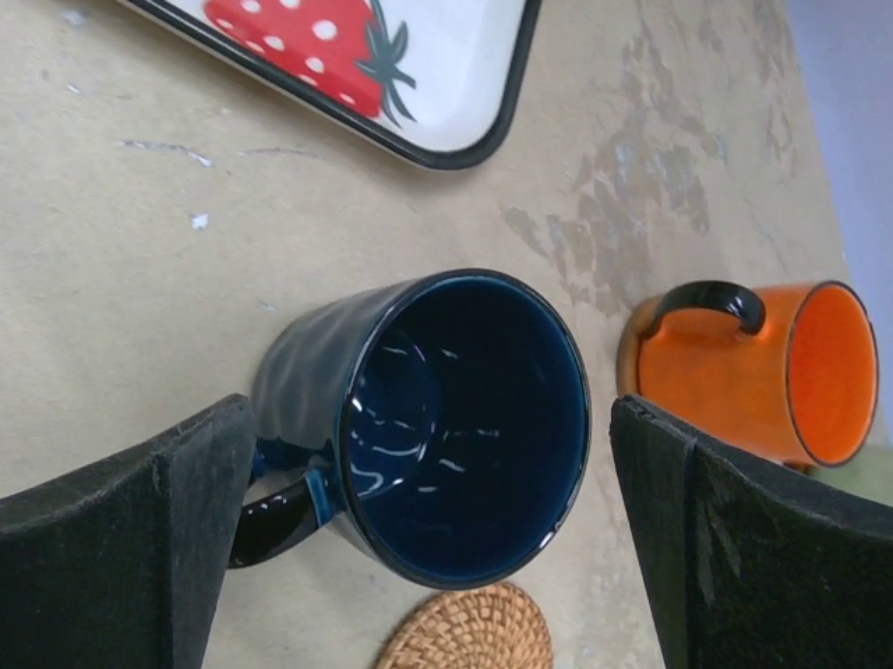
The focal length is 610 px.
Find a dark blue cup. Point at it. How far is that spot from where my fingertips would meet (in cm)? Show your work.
Where the fingertips would meet: pixel (431, 406), depth ~ 15.0 cm
Dark blue cup: pixel (420, 386), depth ~ 23.5 cm
Forward = object depth - fingertip depth = 23.5 - 15.0 = 8.5 cm
Right of the fingertips ~ -0.5 cm
Down from the fingertips ~ 0.1 cm
Total distance = sqrt(forward**2 + right**2 + down**2) = sqrt(8.5**2 + (-0.5)**2 + 0.1**2) = 8.5 cm
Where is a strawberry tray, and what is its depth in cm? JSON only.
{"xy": [408, 66], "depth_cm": 25.3}
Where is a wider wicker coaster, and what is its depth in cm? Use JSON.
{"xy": [477, 627], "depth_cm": 26.9}
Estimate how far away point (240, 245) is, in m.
0.217
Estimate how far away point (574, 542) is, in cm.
31.1
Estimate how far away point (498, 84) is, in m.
0.269
